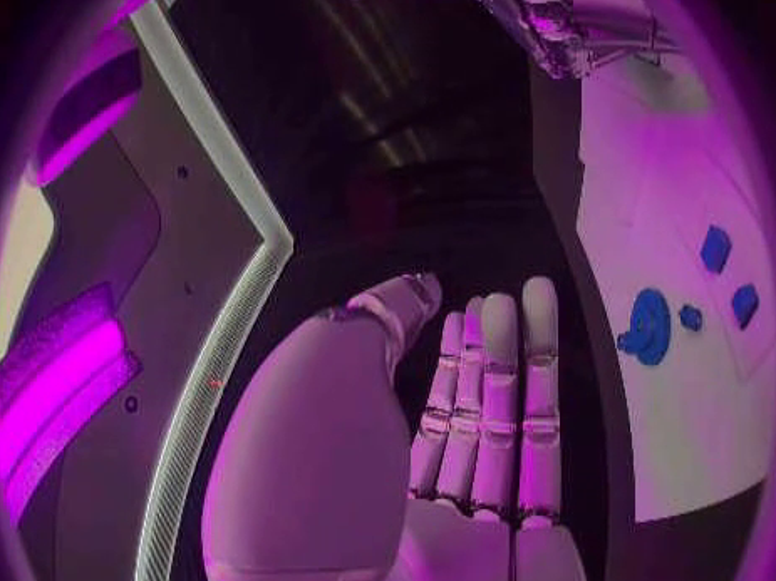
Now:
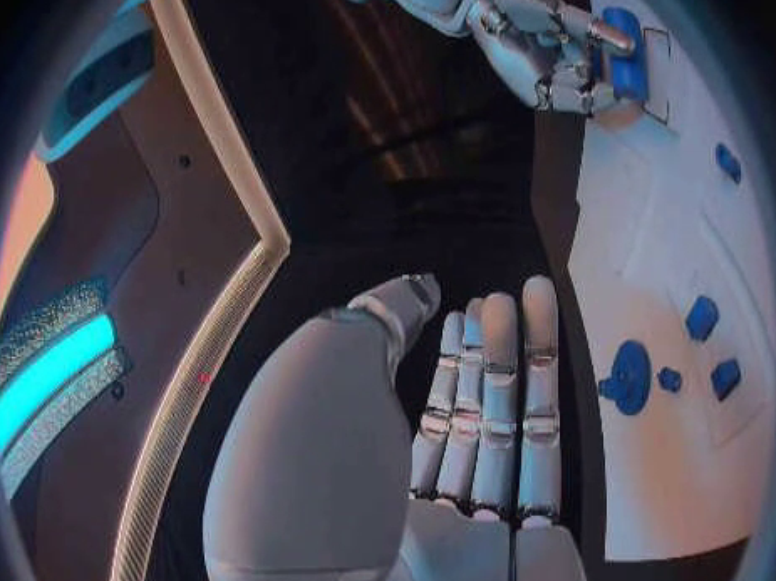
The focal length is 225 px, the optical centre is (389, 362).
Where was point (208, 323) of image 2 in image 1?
[216, 329]
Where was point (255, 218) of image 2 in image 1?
[256, 220]
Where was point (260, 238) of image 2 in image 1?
[263, 239]
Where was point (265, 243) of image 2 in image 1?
[269, 244]
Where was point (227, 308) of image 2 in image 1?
[234, 313]
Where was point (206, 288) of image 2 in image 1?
[213, 295]
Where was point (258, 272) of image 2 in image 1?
[264, 273]
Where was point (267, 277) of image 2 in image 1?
[273, 277]
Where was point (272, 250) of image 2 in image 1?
[276, 250]
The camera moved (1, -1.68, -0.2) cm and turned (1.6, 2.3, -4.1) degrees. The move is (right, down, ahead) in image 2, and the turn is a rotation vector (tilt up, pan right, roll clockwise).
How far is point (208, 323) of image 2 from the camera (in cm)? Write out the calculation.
In image 1: (216, 329)
Lens distortion: too large to triangulate
Depth ~ 110.1 cm
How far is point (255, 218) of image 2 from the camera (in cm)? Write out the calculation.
In image 1: (256, 220)
Lens distortion: too large to triangulate
Depth ~ 121.6 cm
